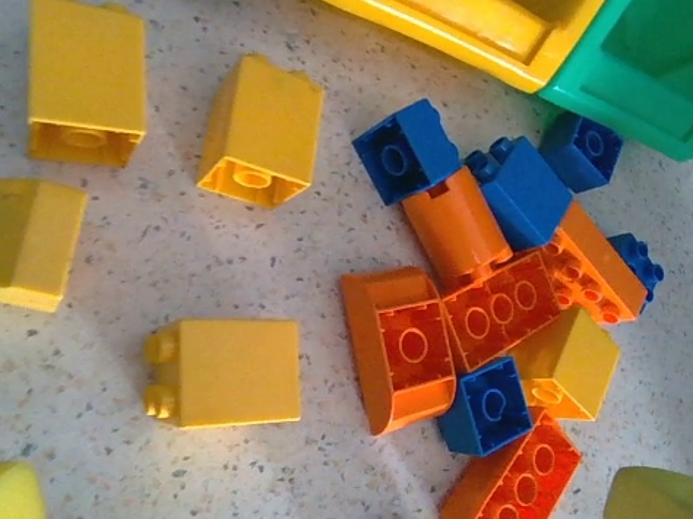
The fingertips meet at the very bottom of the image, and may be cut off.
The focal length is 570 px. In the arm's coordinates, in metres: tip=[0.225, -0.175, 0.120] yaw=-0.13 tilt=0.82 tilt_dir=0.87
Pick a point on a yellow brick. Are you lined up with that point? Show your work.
Yellow brick: pixel (224, 373)
Going straight down, the gripper lands at: (155, 444)
Error right in the image ~ 0.011 m
Error up in the image ~ 0.023 m
Image right, in the arm's axes = (cos(yaw), sin(yaw)) = (cos(-0.13), sin(-0.13)) = (0.992, -0.130)
Image up, in the arm's axes = (-sin(yaw), cos(yaw)) = (0.130, 0.992)
Move = error right * image right + error up * image up = 0.011 * (0.992, -0.130) + 0.023 * (0.130, 0.992) = (0.014, 0.021) m
Target = tip + move = (0.225, -0.175) + (0.014, 0.021) = (0.239, -0.154) m
Length of the move = sqrt(0.014**2 + 0.021**2) = 0.025 m
Lined up (within 0.02 m)? 0.025 >= 0.02, so no
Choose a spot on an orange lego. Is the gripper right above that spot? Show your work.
Orange lego: pixel (394, 304)
Going straight down, the gripper lands at: (155, 444)
Error right in the image ~ 0.081 m
Error up in the image ~ 0.050 m
Image right, in the arm's axes = (cos(yaw), sin(yaw)) = (cos(-0.13), sin(-0.13)) = (0.992, -0.130)
Image up, in the arm's axes = (-sin(yaw), cos(yaw)) = (0.130, 0.992)
Move = error right * image right + error up * image up = 0.081 * (0.992, -0.130) + 0.050 * (0.130, 0.992) = (0.087, 0.039) m
Target = tip + move = (0.225, -0.175) + (0.087, 0.039) = (0.312, -0.136) m
Length of the move = sqrt(0.087**2 + 0.039**2) = 0.095 m
Lined up (within 0.02 m)? 0.095 >= 0.02, so no
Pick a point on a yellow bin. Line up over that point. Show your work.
Yellow bin: pixel (510, 15)
Going straight down, the gripper lands at: (155, 444)
Error right in the image ~ 0.124 m
Error up in the image ~ 0.172 m
Image right, in the arm's axes = (cos(yaw), sin(yaw)) = (cos(-0.13), sin(-0.13)) = (0.992, -0.130)
Image up, in the arm's axes = (-sin(yaw), cos(yaw)) = (0.130, 0.992)
Move = error right * image right + error up * image up = 0.124 * (0.992, -0.130) + 0.172 * (0.130, 0.992) = (0.145, 0.155) m
Target = tip + move = (0.225, -0.175) + (0.145, 0.155) = (0.370, -0.020) m
Length of the move = sqrt(0.145**2 + 0.155**2) = 0.212 m
Lined up before moving (within 0.02 m)? 0.212 >= 0.02, so no
